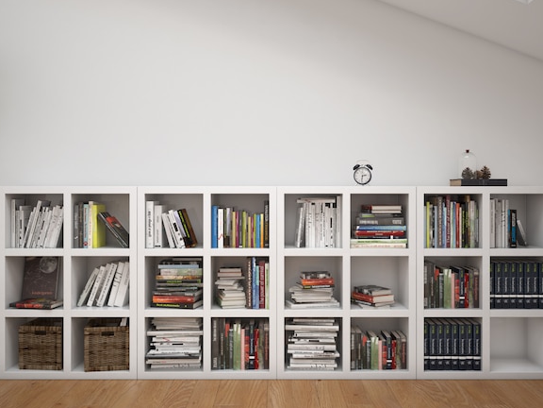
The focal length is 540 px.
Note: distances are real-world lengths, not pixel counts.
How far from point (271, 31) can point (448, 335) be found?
2251 mm

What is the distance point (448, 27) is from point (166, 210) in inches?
88.4

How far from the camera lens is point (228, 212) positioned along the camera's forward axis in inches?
132

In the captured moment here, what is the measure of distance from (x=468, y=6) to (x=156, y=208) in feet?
7.29

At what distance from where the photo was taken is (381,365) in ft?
11.0

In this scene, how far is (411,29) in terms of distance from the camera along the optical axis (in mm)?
3637

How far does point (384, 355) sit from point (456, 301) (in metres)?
0.56

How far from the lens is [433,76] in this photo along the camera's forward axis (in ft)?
11.9

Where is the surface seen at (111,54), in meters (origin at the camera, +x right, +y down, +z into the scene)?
(-1.07, -1.00, 3.64)

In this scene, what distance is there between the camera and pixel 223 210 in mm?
3347

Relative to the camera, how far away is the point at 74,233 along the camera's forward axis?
3.36 m

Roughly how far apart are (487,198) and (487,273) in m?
0.45

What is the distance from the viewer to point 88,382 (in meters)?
3.24

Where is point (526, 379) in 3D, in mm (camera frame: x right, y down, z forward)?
(1554, 1065, 3309)

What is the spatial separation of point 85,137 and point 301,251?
5.36 ft

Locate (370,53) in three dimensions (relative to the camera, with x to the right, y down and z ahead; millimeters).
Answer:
(658, -1004, 3634)

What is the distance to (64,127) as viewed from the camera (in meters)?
3.64

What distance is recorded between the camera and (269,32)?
11.9 feet
